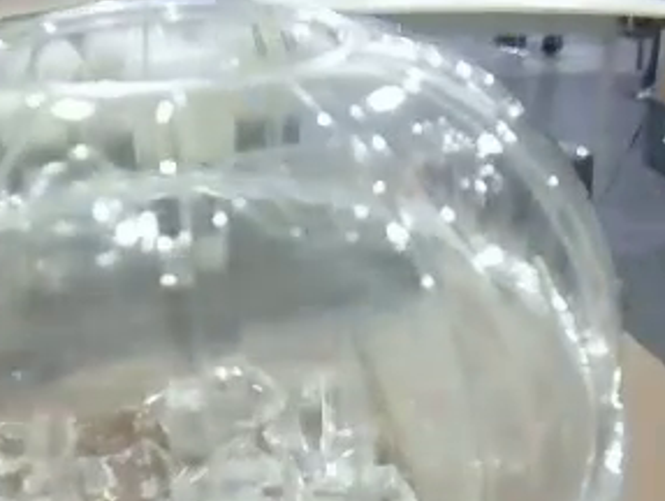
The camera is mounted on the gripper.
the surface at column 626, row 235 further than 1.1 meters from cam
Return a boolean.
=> true
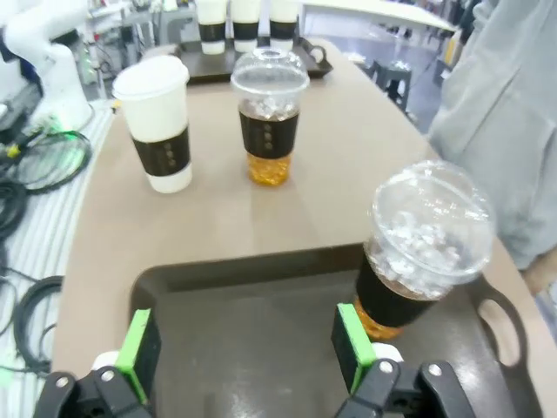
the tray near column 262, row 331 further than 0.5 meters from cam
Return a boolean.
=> false
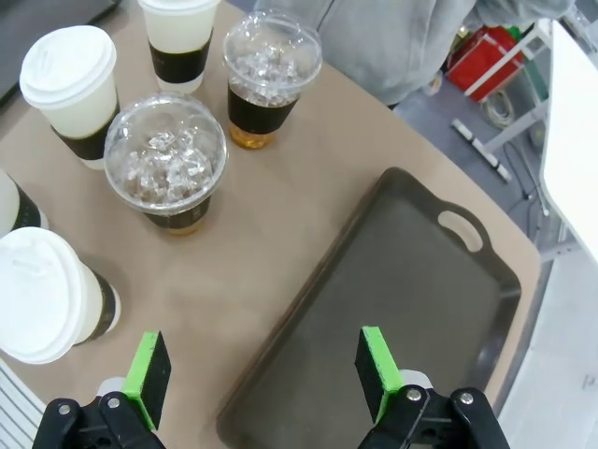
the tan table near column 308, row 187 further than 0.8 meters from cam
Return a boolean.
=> false
